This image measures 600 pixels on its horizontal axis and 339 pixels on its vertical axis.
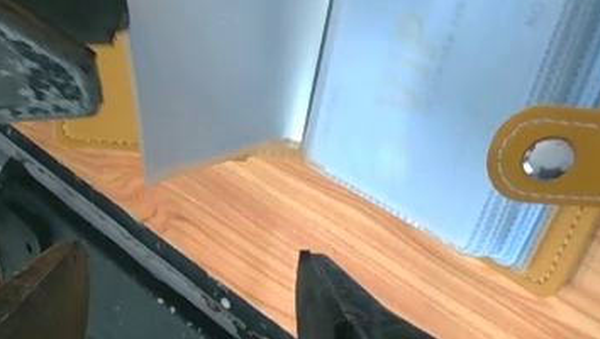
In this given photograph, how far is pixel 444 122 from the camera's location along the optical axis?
182mm

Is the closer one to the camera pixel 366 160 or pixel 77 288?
pixel 77 288

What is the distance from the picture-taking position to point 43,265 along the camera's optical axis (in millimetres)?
127

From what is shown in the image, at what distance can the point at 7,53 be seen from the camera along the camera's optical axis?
12.2 centimetres

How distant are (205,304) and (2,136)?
15.6cm

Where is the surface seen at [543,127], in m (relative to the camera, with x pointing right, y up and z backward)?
(0.045, 0.008, -0.142)

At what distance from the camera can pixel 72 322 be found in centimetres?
13.0

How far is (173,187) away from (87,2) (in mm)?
149

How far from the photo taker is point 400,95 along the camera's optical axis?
7.39 inches

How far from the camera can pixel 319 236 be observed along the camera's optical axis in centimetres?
24.6

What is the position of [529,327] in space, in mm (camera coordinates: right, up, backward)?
(61, -43, -205)

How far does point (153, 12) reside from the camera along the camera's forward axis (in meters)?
0.172

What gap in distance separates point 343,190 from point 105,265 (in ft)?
0.533

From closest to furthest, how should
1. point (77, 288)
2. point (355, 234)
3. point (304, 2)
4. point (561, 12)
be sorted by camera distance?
point (77, 288) → point (561, 12) → point (304, 2) → point (355, 234)

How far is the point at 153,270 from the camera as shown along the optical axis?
32.9 cm

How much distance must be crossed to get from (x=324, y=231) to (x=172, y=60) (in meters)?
0.089

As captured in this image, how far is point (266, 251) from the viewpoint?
0.266 meters

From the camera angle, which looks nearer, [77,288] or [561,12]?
[77,288]

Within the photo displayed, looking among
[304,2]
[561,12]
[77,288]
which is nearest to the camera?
[77,288]

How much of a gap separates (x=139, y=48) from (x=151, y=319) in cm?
19.4

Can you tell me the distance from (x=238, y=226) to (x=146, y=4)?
0.119m

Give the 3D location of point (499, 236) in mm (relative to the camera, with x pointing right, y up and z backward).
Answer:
(49, -17, -187)

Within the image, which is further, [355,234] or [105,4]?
[355,234]
